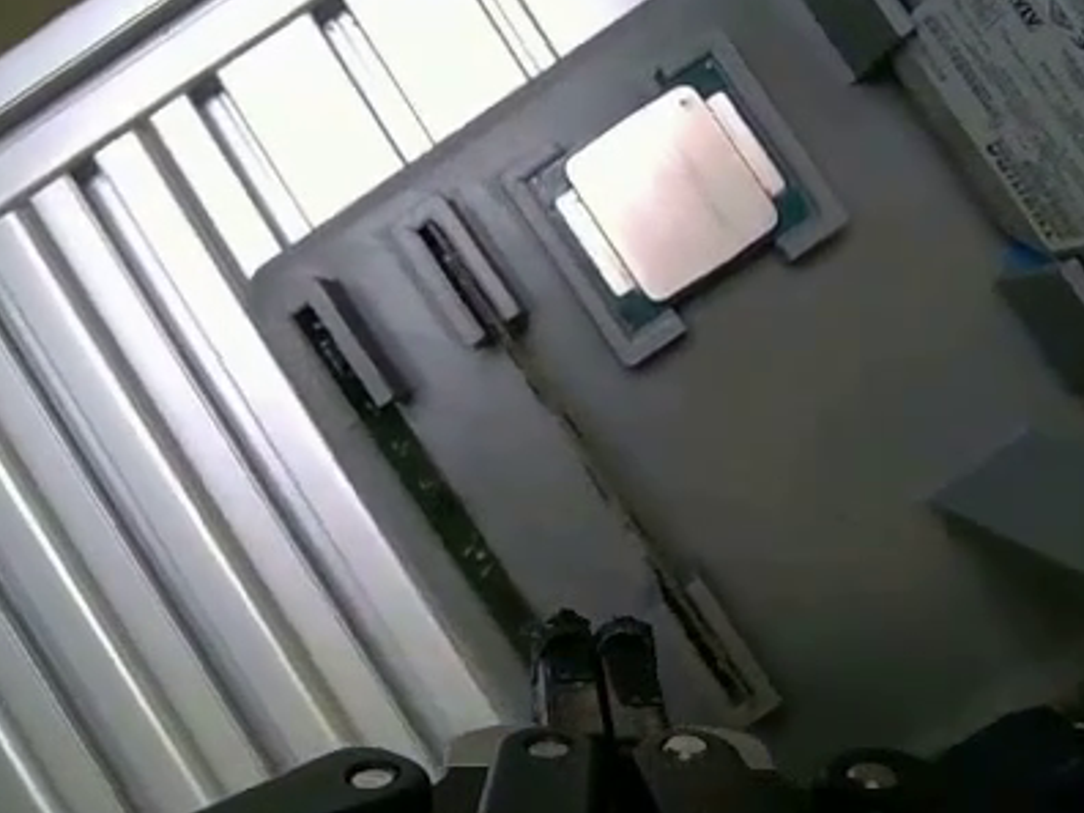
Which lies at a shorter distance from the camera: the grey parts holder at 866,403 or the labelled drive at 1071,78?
the labelled drive
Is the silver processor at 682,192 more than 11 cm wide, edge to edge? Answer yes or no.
no
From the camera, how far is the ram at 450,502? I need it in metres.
around 0.269 m
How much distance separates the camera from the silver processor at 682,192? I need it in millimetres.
around 255 mm
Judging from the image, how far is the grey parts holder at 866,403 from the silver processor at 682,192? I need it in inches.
around 2.7 in
